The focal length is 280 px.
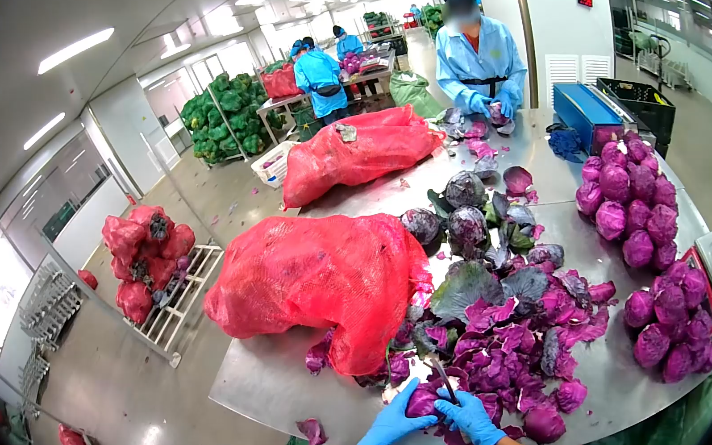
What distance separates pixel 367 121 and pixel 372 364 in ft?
3.175

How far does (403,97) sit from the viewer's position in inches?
97.89

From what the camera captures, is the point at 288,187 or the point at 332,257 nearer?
the point at 332,257

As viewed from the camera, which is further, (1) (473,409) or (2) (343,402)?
(2) (343,402)

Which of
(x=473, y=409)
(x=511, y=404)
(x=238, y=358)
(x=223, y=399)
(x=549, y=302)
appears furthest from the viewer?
(x=238, y=358)

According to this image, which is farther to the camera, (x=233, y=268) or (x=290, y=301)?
(x=233, y=268)

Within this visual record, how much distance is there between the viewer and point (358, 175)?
112.5 centimetres

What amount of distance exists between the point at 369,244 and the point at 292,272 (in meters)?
0.201

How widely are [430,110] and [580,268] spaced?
2.281 m

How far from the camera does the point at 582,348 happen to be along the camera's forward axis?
42.7 centimetres

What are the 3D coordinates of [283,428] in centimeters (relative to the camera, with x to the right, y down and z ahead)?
(-17.7, 51.7, 52.2)

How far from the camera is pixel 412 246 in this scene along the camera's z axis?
2.483ft

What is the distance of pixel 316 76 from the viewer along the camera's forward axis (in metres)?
2.549

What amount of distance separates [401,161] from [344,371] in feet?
2.815

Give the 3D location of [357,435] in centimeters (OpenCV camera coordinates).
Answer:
(0.4, 48.2, 48.2)

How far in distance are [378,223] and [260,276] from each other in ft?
1.118

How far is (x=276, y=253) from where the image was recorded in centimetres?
68.2

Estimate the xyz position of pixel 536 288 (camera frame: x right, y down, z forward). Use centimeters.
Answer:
(42.7, 16.3, 53.7)

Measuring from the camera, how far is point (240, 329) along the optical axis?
0.672 meters

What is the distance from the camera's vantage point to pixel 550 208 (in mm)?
759

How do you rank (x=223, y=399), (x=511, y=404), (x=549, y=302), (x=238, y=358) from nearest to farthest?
(x=511, y=404), (x=549, y=302), (x=223, y=399), (x=238, y=358)

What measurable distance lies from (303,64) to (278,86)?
59.7cm

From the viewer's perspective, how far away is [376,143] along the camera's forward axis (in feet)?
3.623
